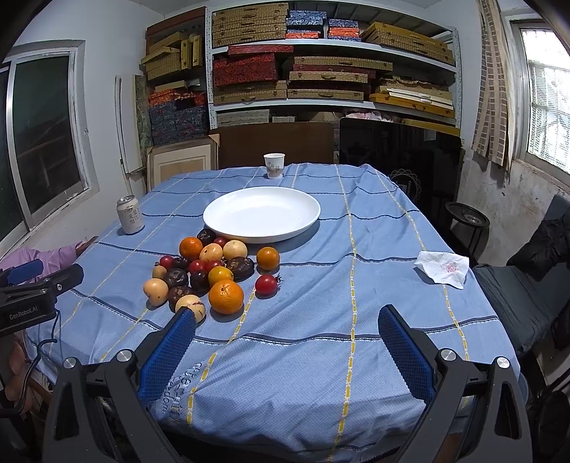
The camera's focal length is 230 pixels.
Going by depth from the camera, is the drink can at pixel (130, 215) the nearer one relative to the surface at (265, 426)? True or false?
False.

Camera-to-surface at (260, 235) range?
Approximately 0.388m.

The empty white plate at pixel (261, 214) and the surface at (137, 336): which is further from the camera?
The empty white plate at pixel (261, 214).

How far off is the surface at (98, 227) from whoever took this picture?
Approximately 1.172m.

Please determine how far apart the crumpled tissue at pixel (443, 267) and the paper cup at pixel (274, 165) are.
Approximately 0.608m.

